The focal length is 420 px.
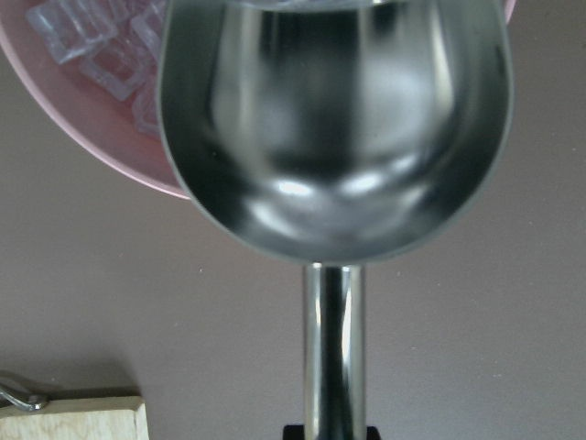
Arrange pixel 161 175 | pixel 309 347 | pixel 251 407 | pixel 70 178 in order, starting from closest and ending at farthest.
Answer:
1. pixel 309 347
2. pixel 161 175
3. pixel 70 178
4. pixel 251 407

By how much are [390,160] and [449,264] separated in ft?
0.549

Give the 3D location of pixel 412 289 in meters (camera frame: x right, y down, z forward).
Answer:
(0.075, 0.045, 0.268)

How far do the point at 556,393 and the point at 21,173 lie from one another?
0.366 m

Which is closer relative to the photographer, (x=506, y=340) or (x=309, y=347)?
(x=309, y=347)

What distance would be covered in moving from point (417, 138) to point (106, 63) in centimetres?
14.3

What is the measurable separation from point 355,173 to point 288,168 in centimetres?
1.9

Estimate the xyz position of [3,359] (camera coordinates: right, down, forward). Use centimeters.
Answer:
(-18.5, 9.0, 26.8)

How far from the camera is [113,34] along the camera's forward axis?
0.609 ft

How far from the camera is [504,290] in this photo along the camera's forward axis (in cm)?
26.9

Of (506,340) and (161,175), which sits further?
(506,340)

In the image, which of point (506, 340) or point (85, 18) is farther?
point (506, 340)

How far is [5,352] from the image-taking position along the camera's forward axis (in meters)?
0.268

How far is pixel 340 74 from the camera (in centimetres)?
12.3

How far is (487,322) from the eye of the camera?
27.1 cm

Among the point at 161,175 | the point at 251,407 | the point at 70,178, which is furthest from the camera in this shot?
the point at 251,407

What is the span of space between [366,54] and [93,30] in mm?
126

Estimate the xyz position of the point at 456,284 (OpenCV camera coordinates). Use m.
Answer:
(0.103, 0.042, 0.268)

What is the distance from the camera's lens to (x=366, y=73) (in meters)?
0.122

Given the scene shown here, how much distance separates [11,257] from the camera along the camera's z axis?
0.260 m

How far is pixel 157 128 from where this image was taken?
0.196 meters

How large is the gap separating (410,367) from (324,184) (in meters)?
0.197

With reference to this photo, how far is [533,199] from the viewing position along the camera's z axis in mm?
262
